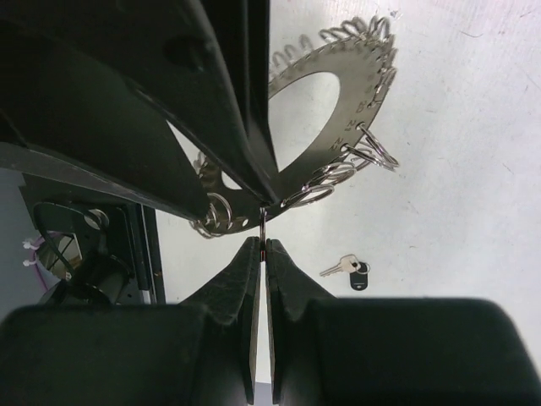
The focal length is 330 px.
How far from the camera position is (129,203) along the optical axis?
0.39 meters

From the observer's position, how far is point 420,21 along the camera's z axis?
27.7 centimetres

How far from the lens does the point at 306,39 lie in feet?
0.95

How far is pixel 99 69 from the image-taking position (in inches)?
3.89

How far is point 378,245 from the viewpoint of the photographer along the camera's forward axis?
0.40 m

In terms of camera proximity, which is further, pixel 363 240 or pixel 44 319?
pixel 363 240

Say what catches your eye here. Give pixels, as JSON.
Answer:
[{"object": "small ring", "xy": [263, 222]}]

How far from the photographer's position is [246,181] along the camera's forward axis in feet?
0.35

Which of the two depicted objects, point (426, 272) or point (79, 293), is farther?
point (426, 272)

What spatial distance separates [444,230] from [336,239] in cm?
12.5

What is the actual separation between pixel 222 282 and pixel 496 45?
323mm

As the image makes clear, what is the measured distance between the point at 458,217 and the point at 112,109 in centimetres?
38.6

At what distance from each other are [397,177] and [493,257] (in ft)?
0.57

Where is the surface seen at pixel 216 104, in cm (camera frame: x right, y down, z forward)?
(-1.1, -2.1, 7.2)

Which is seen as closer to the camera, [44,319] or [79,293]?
[44,319]

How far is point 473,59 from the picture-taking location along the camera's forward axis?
29.0cm

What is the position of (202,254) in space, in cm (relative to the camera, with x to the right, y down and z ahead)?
(-8.5, 6.7, 42.8)

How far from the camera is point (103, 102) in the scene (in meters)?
0.10
